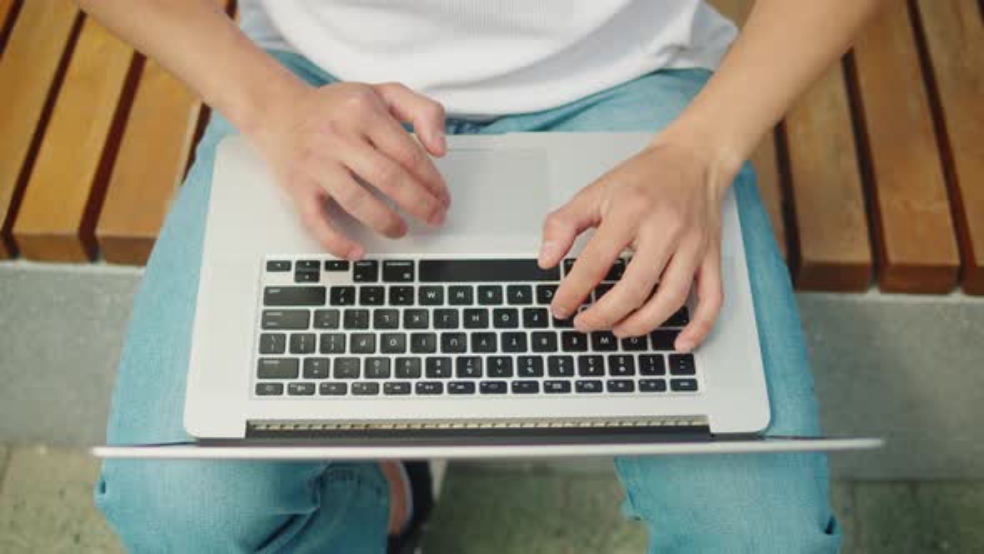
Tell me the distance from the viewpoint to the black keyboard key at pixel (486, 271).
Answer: Depth: 78.3 cm.
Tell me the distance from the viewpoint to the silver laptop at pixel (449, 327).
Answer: Depth: 76.9 cm.
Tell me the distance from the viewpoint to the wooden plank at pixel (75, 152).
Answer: Depth: 100.0 cm.
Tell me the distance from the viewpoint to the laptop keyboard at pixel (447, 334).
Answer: Depth: 76.7 cm.
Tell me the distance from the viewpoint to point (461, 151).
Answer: Depth: 83.5 cm.
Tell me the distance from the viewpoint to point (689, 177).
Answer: Depth: 78.0 cm.
